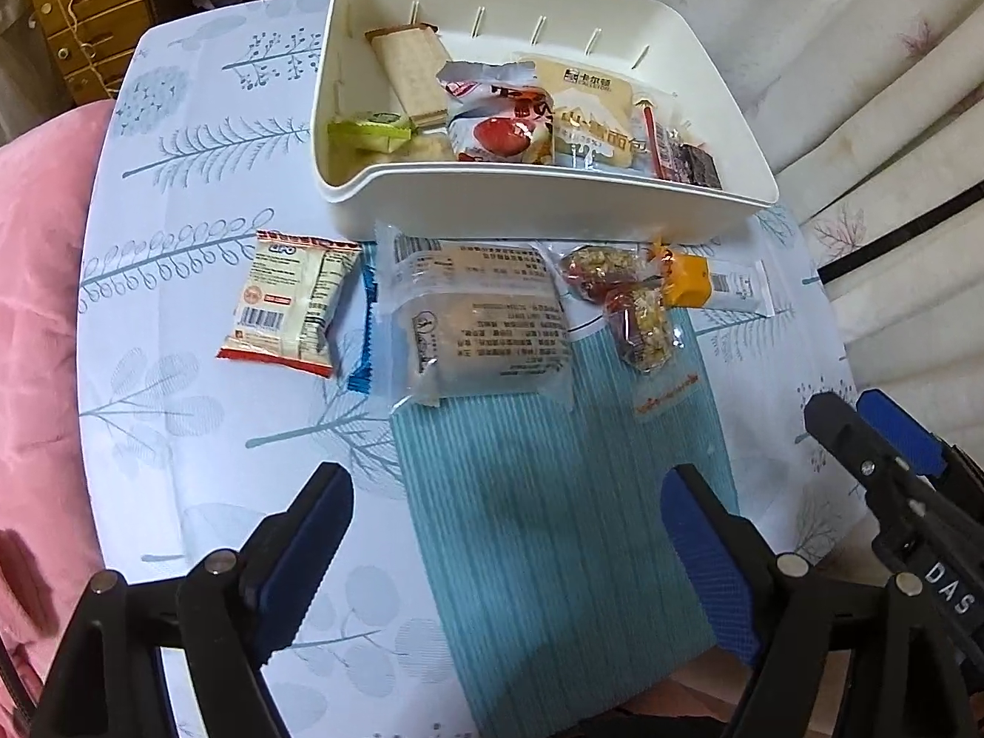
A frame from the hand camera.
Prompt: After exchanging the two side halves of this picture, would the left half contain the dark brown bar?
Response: yes

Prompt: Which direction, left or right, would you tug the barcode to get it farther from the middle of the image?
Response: left

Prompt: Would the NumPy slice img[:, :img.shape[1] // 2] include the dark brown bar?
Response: no

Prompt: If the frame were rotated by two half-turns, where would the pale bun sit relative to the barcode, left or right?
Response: right

